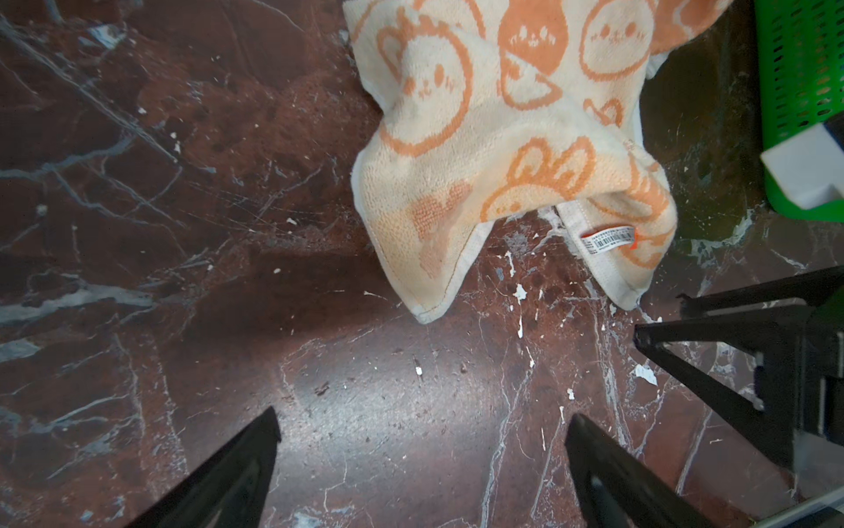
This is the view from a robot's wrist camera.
Should you shift left or right to be lined up with the towel seen at (505, 86)? Answer: Right.
In the gripper's own frame, what is the left/right and up/down move toward the small label seen at (613, 237)? Report lengths in centimetres. Answer: 13.4 centimeters to the right, 1.2 centimeters up.
The small label seen at (613, 237) — how far ahead of the fingertips along the approach axis? Report lengths in centimetres. Answer: 12.5 centimeters.
Need the vertical delta between the gripper's pointing axis and the towel seen at (505, 86) in gripper coordinates. Report lengths in centimetres. Answer: 9.4 centimeters up.
Tell me the along-axis distance from the gripper's tips to the towel seen at (505, 86). Report lengths in centimetres. Answer: 9.6 centimeters.
